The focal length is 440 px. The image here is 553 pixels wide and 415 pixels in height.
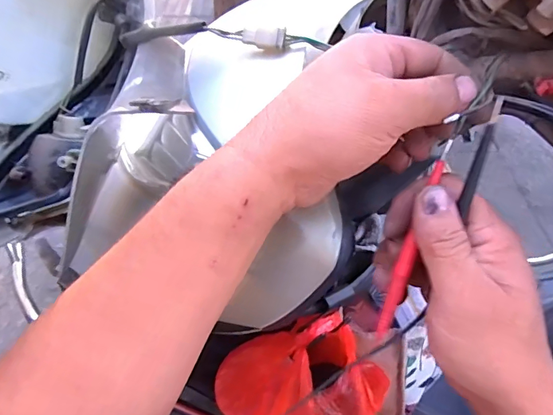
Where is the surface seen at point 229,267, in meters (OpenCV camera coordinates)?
(-0.027, 0.034, 0.251)

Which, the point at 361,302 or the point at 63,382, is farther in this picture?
the point at 361,302

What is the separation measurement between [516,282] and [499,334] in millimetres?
30

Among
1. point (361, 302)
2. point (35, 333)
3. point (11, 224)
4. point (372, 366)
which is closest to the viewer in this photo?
point (35, 333)

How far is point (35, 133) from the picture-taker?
0.417m

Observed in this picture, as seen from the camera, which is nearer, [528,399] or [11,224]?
[528,399]

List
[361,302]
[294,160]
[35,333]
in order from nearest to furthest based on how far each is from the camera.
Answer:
[294,160] < [35,333] < [361,302]

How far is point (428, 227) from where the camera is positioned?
0.771 feet

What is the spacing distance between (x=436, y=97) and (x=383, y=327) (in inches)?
5.41

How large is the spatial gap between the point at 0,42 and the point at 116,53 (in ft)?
0.325

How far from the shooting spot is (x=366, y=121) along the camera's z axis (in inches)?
8.39

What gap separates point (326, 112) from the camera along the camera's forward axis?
213 millimetres

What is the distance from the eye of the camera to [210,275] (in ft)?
0.803

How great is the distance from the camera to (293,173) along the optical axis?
22.8 cm

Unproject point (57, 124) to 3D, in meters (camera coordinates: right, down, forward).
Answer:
(-0.203, -0.077, 0.415)

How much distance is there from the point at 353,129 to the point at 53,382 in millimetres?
205

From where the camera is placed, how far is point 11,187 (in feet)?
1.350

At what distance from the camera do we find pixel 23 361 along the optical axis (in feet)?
0.784

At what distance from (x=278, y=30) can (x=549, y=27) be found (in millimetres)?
192

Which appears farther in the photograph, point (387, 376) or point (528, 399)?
point (387, 376)

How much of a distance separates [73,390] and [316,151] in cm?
17.9

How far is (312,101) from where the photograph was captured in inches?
8.52

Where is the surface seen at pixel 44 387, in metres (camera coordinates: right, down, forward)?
(-0.122, 0.095, 0.236)
